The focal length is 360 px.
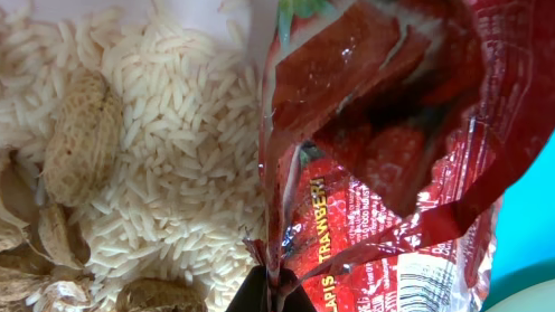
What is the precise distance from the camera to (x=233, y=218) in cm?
9.7

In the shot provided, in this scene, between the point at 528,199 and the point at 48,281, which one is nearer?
the point at 48,281

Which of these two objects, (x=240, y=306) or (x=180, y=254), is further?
(x=180, y=254)

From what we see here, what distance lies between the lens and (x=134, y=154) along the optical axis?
81 millimetres

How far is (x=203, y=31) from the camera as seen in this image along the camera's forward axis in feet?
0.25

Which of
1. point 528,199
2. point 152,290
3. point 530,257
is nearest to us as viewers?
point 152,290

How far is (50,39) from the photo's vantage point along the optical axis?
69 millimetres

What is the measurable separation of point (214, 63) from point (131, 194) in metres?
0.04

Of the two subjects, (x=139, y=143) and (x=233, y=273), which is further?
(x=233, y=273)

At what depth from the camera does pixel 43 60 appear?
7.0 cm

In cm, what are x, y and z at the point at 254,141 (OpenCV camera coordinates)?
(-0.6, -0.4, 9.1)

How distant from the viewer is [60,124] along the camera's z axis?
7.4 cm

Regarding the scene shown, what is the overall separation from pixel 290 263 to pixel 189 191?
3.0 cm

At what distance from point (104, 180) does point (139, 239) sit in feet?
0.06

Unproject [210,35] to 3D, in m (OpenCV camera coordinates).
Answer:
(-0.014, -0.025, 0.076)

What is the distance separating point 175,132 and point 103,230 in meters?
0.03

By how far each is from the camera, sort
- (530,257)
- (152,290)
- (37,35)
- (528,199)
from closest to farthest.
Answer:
(37,35), (152,290), (528,199), (530,257)

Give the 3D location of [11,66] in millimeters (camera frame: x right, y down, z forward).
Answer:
(-52, -17, 70)

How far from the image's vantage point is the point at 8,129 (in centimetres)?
7.3

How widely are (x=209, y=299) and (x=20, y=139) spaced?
0.217 feet

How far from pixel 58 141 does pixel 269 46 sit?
4.9cm

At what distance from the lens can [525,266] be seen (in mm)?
163

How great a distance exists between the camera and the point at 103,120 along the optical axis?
7.5 centimetres
